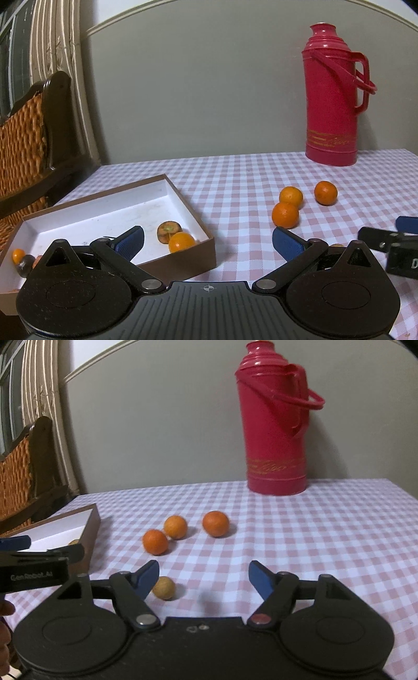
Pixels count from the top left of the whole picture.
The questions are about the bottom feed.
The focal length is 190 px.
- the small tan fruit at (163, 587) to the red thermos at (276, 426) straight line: 35 cm
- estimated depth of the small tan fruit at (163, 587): 19 cm
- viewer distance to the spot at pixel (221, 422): 50 cm
